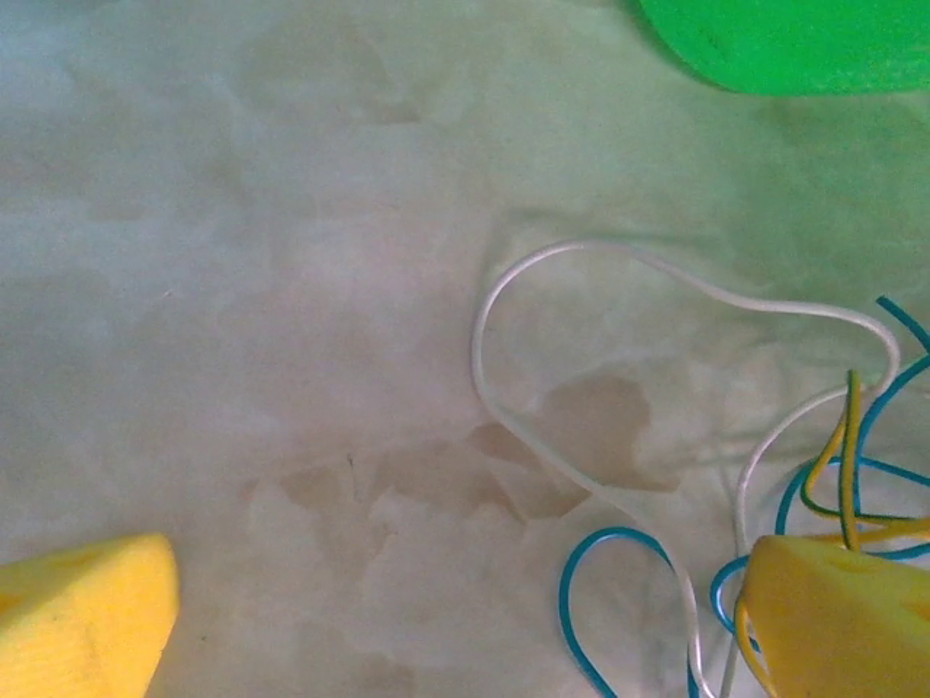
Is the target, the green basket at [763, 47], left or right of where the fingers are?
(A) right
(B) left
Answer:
(A) right
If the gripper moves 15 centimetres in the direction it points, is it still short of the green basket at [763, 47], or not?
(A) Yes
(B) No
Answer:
(B) No
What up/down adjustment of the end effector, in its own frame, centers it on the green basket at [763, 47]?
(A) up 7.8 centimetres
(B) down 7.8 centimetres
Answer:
(A) up 7.8 centimetres
